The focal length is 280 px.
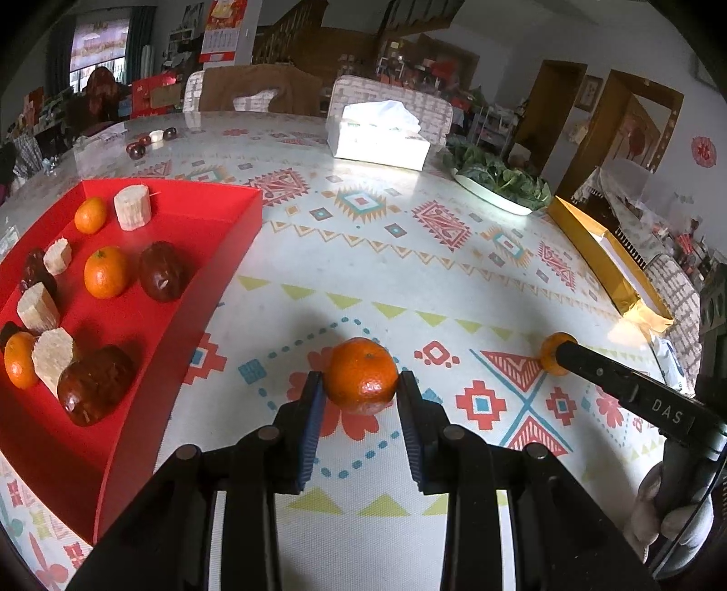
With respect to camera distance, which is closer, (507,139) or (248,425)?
(248,425)

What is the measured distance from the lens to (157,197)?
181mm

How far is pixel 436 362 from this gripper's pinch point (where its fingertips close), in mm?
56

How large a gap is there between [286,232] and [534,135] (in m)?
3.80

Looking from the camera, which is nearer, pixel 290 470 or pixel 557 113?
pixel 290 470

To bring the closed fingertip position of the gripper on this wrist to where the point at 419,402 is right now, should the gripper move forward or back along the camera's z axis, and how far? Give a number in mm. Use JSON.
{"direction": "back", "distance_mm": 36}

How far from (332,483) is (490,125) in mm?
4122

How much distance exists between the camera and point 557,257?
32.7cm

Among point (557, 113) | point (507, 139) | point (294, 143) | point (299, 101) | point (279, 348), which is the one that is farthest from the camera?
point (507, 139)

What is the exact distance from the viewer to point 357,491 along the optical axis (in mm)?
105

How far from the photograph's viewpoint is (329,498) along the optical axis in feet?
0.33

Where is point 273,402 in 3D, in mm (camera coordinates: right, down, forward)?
(-42, 46, 125)

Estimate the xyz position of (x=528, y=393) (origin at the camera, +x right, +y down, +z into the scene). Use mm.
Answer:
(114, 59, 160)

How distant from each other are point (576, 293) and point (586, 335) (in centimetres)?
7.6

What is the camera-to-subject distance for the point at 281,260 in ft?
0.63

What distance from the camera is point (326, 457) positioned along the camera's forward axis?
0.11 m

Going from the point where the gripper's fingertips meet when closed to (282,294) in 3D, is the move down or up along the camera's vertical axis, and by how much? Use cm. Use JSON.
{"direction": "up", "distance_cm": 4.2}

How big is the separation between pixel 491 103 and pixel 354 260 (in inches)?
161.13

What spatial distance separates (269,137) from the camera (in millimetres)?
382

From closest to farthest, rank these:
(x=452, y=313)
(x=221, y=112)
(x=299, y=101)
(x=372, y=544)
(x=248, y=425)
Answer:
(x=372, y=544), (x=248, y=425), (x=452, y=313), (x=221, y=112), (x=299, y=101)

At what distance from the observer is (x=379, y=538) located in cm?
9.0

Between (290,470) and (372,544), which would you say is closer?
(290,470)

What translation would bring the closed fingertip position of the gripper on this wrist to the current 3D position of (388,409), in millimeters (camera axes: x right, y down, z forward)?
(14, 18, 5)

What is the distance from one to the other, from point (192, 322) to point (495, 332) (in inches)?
7.80

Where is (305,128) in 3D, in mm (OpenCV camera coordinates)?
(-110, -344, 454)

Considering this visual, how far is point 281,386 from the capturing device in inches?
5.16

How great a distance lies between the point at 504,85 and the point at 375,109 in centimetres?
458.3
